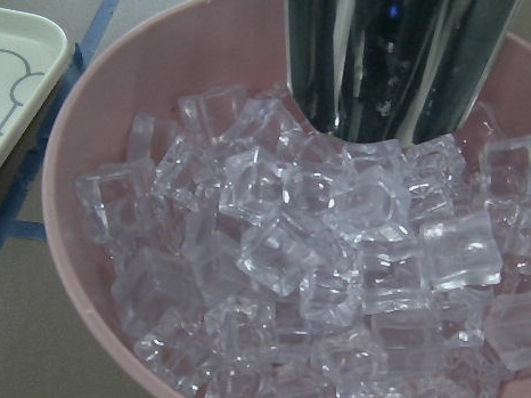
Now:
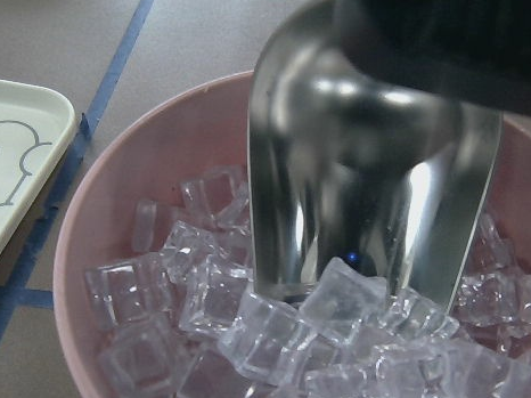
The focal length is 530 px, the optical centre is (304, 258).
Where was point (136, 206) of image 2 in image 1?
[131, 124]
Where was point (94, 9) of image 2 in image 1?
out of view
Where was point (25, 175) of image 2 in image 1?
[16, 105]
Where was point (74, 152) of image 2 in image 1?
[67, 84]
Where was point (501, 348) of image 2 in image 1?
[512, 283]
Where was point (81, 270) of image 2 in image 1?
[73, 184]
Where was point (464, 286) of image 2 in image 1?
moved
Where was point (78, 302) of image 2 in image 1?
[69, 215]
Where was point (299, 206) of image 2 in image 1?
moved
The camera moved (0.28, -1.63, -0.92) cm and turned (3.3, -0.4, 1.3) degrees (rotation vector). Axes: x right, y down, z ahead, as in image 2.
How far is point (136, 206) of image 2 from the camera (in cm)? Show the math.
Match in image 1: (131, 124)
Lens distortion: small
With the camera's turn undone = (131, 124) rotated by (-3.3, 0.4, -1.3) degrees = (135, 160)
Shift in y = 160 - 206 = -46 px
Pixels from centre = 160 - 258 = -98 px
Depth = (focal length × move down - pixels from centre × move ahead) / shift = (530 × (-1.63) - (-98) × (-0.92)) / (-46) = (-863.9 - 90.16) / (-46) = -954.06 / (-46) = 20.7 cm
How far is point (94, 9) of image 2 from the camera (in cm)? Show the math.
Match in image 1: out of view, so can't triangulate
Depth by eye ≈ 41.7 cm
